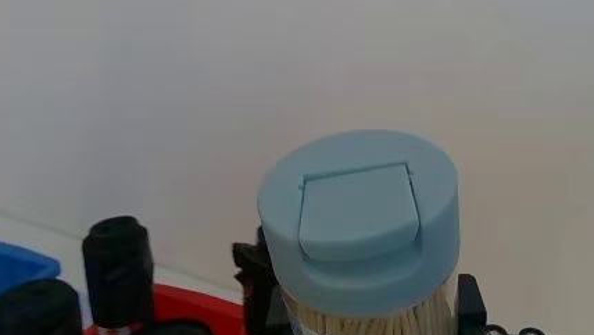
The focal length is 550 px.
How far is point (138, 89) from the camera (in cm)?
53.3
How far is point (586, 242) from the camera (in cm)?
41.3
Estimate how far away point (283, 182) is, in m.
0.132
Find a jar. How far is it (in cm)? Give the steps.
Pixel: (357, 206)
Endpoints: (278, 280), (454, 266)
Apparent size = √((454 − 278)² + (280 − 266)²) = 177 px
Physical size ≈ 4.1 cm
Distance = focal length × physical size ÷ apparent size = 550 × 4.1 ÷ 177 = 12.7 cm
